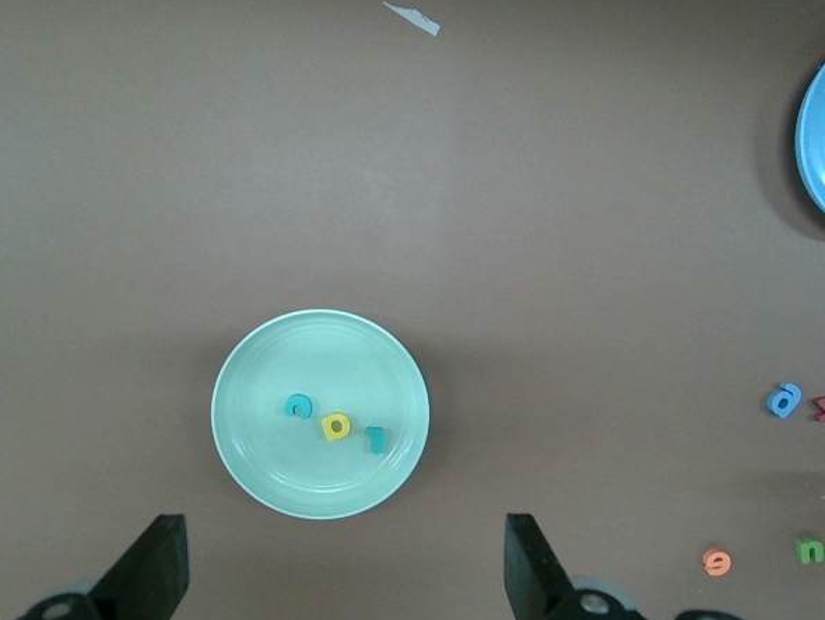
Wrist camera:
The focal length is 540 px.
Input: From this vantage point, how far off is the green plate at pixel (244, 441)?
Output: 0.510 m
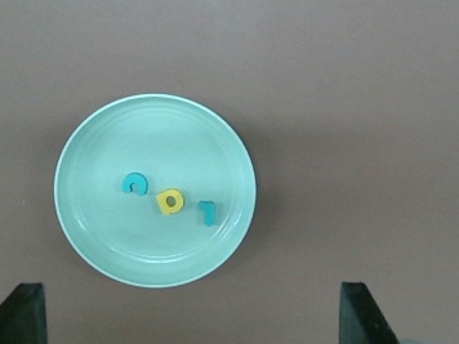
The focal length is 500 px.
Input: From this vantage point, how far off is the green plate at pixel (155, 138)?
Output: 0.506 m
